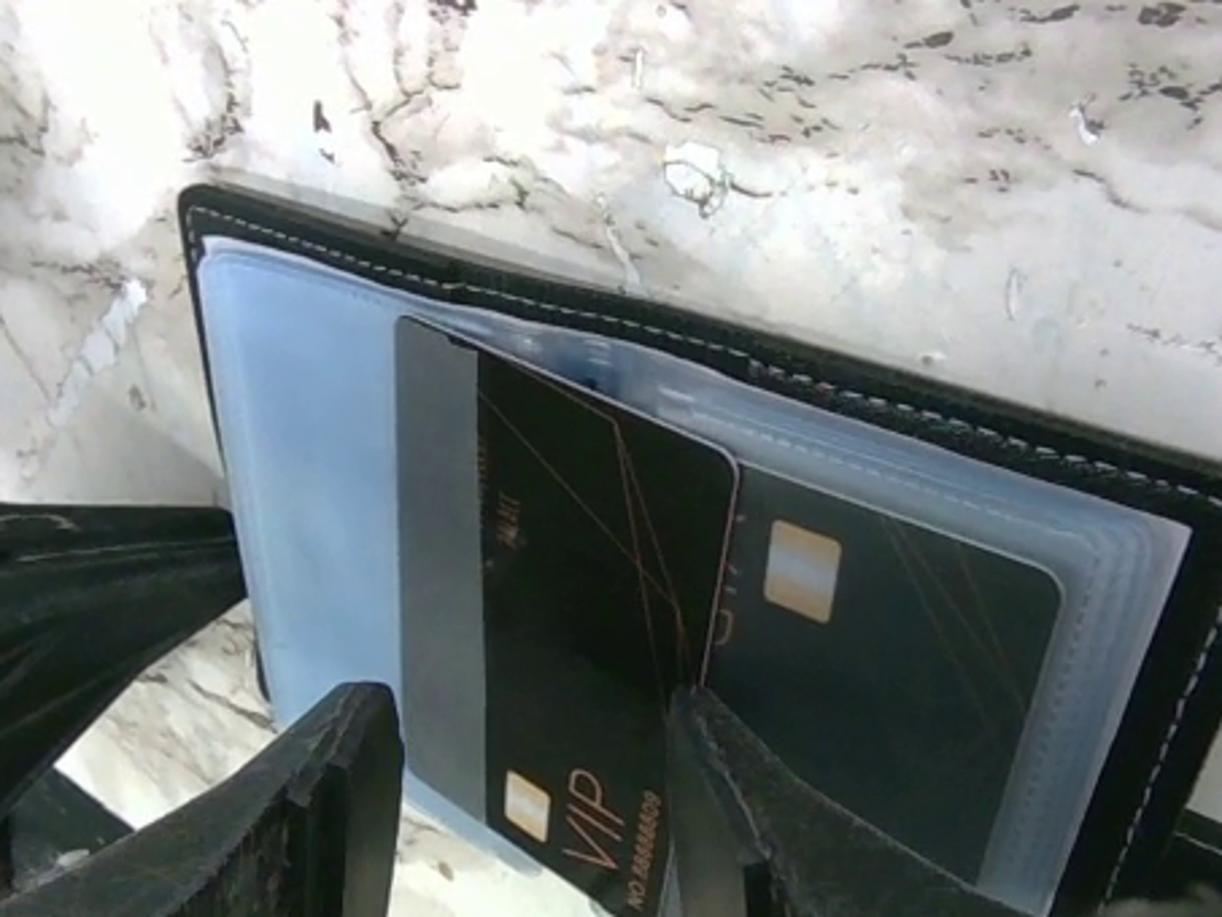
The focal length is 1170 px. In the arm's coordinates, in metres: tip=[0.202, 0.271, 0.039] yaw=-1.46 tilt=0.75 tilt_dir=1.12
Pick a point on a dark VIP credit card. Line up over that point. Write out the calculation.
Dark VIP credit card: at (608, 489)
Going straight down, the gripper lands at: (603, 657)
Error right in the image ≈ 0.002 m
Error up in the image ≈ 0.025 m
Image right, in the arm's axes = (cos(yaw), sin(yaw)) = (cos(-1.46), sin(-1.46)) = (0.111, -0.994)
Image up, in the arm's axes = (-sin(yaw), cos(yaw)) = (0.994, 0.111)
Move = error right * image right + error up * image up = 0.002 * (0.111, -0.994) + 0.025 * (0.994, 0.111) = (0.025, 0.001) m
New position = tip + move = (0.202, 0.271) + (0.025, 0.001) = (0.227, 0.272) m
Distance to move = sqrt(0.025^2 + 0.001^2) = 0.025 m
Already lined up (within 0.02 m)? 0.025 >= 0.02, so no
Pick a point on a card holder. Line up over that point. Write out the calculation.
Card holder: at (1155, 529)
Going straight down, the gripper lands at: (603, 657)
Error right in the image ≈ 0.062 m
Error up in the image ≈ 0.036 m
Image right, in the arm's axes = (cos(yaw), sin(yaw)) = (cos(-1.46), sin(-1.46)) = (0.111, -0.994)
Image up, in the arm's axes = (-sin(yaw), cos(yaw)) = (0.994, 0.111)
Move = error right * image right + error up * image up = 0.062 * (0.111, -0.994) + 0.036 * (0.994, 0.111) = (0.043, -0.058) m
New position = tip + move = (0.202, 0.271) + (0.043, -0.058) = (0.245, 0.213) m
Distance to move = sqrt(0.043^2 + (-0.058)^2) = 0.072 m
Already lined up (within 0.02 m)? 0.072 >= 0.02, so no
